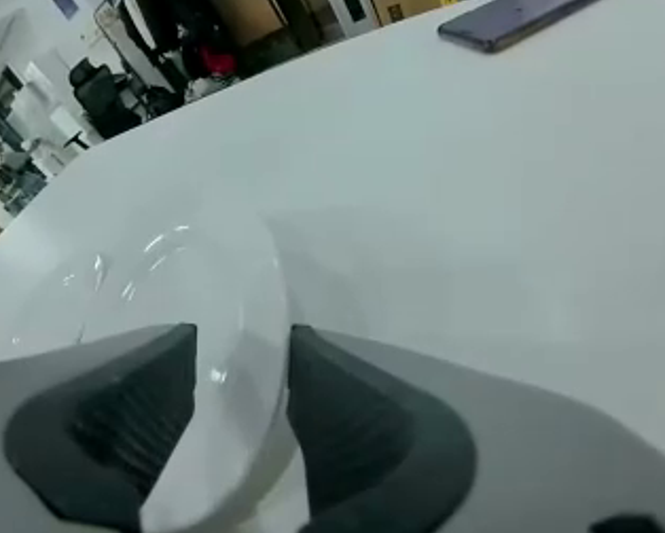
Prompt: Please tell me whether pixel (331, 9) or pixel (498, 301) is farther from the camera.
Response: pixel (331, 9)

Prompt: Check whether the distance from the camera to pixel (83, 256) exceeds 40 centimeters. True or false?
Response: false

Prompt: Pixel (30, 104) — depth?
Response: 265.6 centimeters

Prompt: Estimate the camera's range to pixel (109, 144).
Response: 58.6 centimeters

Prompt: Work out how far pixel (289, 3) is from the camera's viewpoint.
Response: 216.8 centimeters

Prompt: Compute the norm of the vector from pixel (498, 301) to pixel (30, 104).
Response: 516.3 centimeters

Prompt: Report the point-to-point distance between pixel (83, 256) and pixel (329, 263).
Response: 28.9 centimeters

